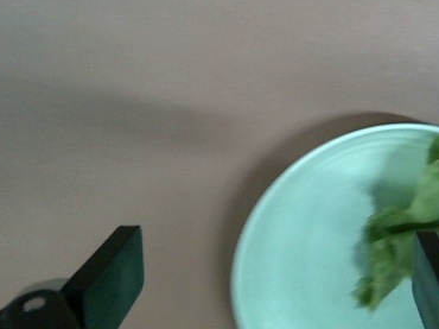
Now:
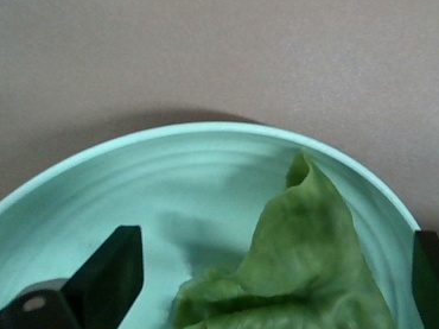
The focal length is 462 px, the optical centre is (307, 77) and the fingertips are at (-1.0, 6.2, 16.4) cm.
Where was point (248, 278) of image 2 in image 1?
[411, 213]
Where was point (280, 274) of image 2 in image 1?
[431, 210]
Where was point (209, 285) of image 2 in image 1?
[386, 217]
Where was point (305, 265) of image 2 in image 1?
out of view
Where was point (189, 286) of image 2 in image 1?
[373, 218]
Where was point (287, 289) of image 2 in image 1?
[435, 218]
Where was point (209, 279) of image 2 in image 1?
[386, 214]
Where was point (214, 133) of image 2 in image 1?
[384, 131]
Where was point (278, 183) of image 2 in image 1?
[423, 153]
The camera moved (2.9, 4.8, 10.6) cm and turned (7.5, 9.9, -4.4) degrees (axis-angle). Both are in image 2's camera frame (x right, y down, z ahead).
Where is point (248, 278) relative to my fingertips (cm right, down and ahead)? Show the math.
Match in image 1: (411, 213)
Lens distortion: small
Without the rotation = (411, 213) rotated by (-7.5, -9.9, 4.4) degrees = (319, 283)
Parallax in x = 319 − 248 = 71 px
Pixels from centre = 319 − 307 = 12 px
Depth = (focal length × move right − pixels from centre × move ahead) ÷ parallax = (462 × 2.9 − 12 × 10.6) ÷ 71 = (1339.8 − 127.2) ÷ 71 = 1212.6 ÷ 71 = 17.1 cm
Right of the camera = (x − centre x) × depth ÷ focal length = (248 − 307) × 17.1 ÷ 462 = -2.2 cm
Down from the camera = (y − centre y) × depth ÷ focal length = (278 − 77) × 17.1 ÷ 462 = 7.4 cm
Offset = (right, down, depth) − fingertips = (-2.2, 7.4, 17.1) − (-1.0, 6.2, 16.4) = (-1.2, 1.2, 0.7) cm
Between the fingers? maybe
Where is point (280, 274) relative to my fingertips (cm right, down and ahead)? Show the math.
Match in image 1: (431, 210)
Lens distortion: small
Without the rotation = (431, 210) rotated by (-7.5, -9.9, 4.4) degrees = (339, 280)
Parallax in x = 339 − 280 = 59 px
Pixels from centre = 339 − 307 = 32 px
Depth = (focal length × move right − pixels from centre × move ahead) ÷ parallax = (462 × 2.9 − 32 × 10.6) ÷ 59 = (1339.8 − 339.2) ÷ 59 = 1000.6 ÷ 59 = 17.0 cm
Right of the camera = (x − centre x) × depth ÷ focal length = (280 − 307) × 17.0 ÷ 462 = -1.0 cm
Down from the camera = (y − centre y) × depth ÷ focal length = (274 − 77) × 17.0 ÷ 462 = 7.2 cm
Offset = (right, down, depth) − fingertips = (-1.0, 7.2, 17.0) − (-1.0, 6.2, 16.4) = (0.0, 1.0, 0.6) cm
Between the fingers? maybe
